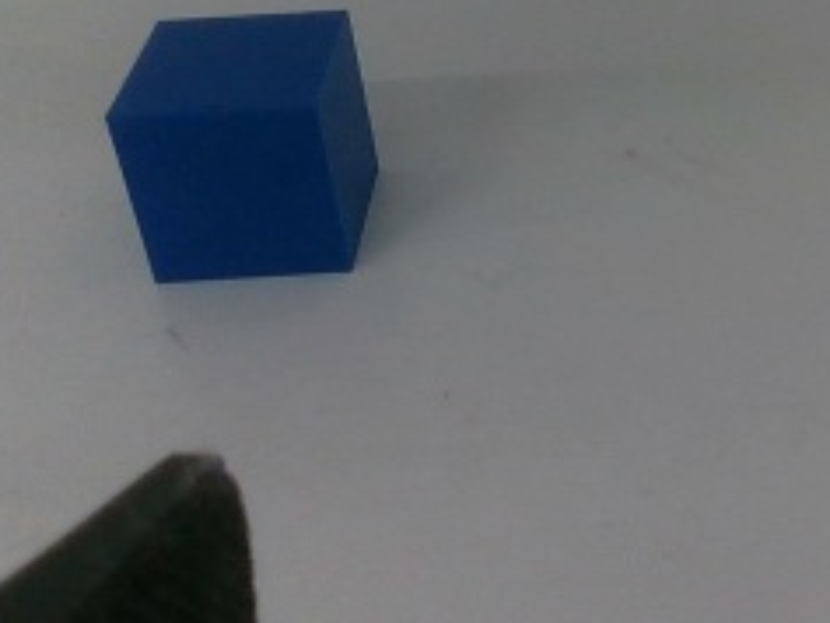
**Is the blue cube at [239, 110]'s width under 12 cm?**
Yes.

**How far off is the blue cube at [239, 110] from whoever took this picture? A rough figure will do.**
Approximately 38 cm.

